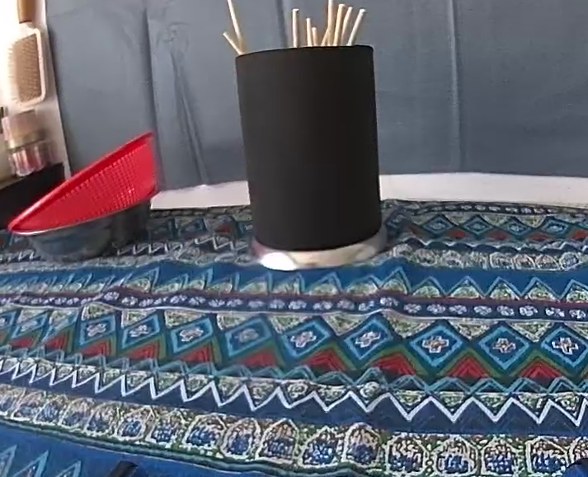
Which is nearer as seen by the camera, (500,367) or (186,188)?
(500,367)

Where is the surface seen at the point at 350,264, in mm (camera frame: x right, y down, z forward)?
(42, 19, 378)

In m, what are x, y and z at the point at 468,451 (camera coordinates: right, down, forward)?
(0.069, 0.083, 0.179)

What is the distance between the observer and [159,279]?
1.284ft

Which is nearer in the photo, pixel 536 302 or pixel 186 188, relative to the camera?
pixel 536 302

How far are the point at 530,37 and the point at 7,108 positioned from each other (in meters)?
0.79

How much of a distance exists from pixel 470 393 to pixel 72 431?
192 millimetres

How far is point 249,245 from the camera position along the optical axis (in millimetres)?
444

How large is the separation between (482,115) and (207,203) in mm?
377

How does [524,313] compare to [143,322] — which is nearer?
[524,313]

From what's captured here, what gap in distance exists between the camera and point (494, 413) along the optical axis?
0.20 m

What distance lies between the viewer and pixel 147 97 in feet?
2.25

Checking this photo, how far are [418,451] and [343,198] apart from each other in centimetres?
22.4

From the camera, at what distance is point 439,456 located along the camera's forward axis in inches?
7.06

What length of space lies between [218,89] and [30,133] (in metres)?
0.32

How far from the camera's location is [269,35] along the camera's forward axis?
0.61 meters

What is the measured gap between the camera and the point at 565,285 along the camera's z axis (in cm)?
30.9

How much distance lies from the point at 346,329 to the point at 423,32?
1.392 ft

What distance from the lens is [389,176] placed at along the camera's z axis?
0.63 meters

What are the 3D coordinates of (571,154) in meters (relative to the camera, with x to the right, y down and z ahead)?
(0.335, -0.116, 0.557)

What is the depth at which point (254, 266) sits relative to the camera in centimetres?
39.4

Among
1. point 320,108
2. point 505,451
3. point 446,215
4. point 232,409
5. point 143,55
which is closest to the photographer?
point 505,451

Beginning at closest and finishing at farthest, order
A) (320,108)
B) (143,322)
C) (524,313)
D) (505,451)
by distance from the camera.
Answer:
(505,451) → (524,313) → (143,322) → (320,108)
